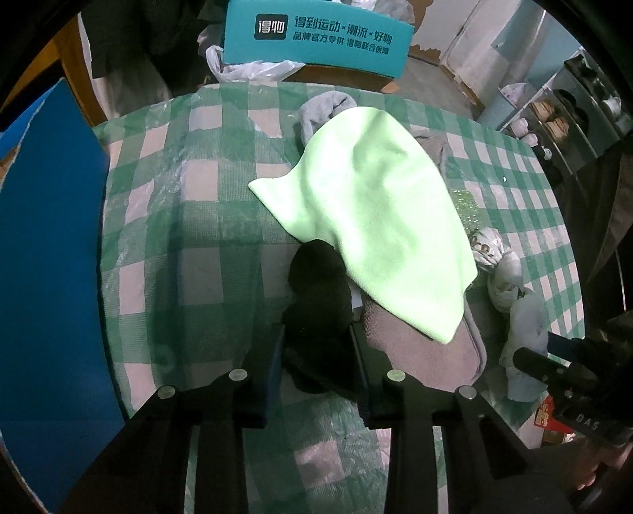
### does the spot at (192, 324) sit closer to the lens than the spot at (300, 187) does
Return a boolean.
true

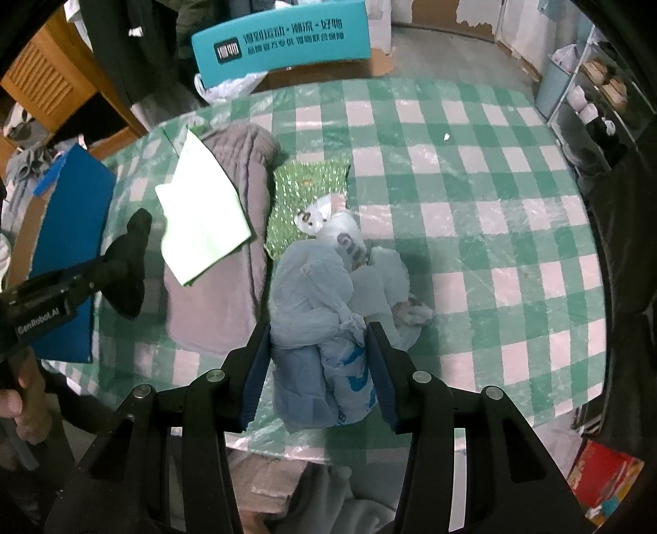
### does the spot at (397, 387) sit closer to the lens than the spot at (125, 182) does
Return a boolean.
true

